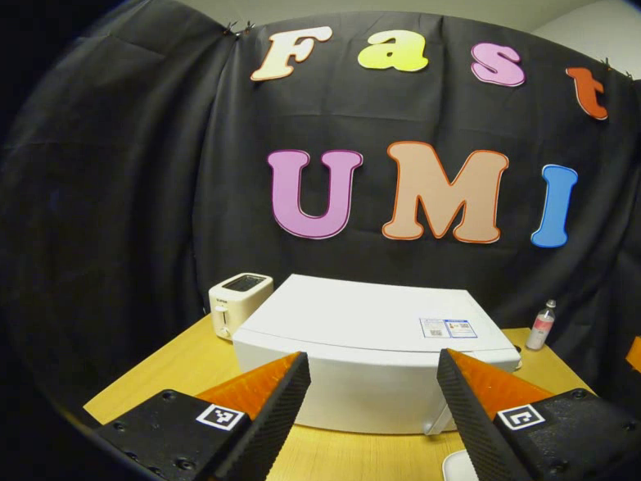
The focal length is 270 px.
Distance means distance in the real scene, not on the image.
| measured distance pixel (534, 186) to pixel (339, 109) | 65.5 centimetres |
| pixel (284, 189) depth from viewpoint | 83.2 centimetres |
| measured distance pixel (258, 202) to the white toaster at (239, 300) | 39.1 centimetres |
